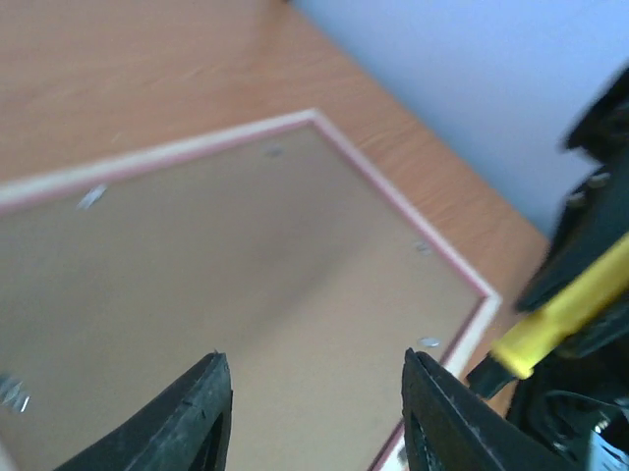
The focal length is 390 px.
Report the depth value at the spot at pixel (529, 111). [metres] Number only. 0.613
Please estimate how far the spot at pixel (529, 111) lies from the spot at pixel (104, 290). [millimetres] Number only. 649
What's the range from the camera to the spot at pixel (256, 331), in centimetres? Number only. 30.4
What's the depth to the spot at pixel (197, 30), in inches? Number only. 21.0
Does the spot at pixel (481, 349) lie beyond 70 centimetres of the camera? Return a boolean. false
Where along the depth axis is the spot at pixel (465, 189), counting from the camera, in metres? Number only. 0.602
